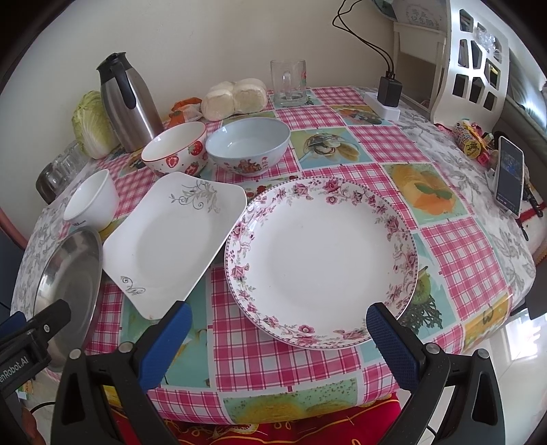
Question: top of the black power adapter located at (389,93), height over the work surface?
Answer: Its top is 9.4 cm up.

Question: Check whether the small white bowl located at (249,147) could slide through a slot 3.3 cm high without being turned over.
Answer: no

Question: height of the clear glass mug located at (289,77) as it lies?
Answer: It stands 10.6 cm high.

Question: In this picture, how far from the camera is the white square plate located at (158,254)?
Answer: About 22.0 cm from the camera.

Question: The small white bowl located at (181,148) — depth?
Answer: Looks like 33.1 cm.

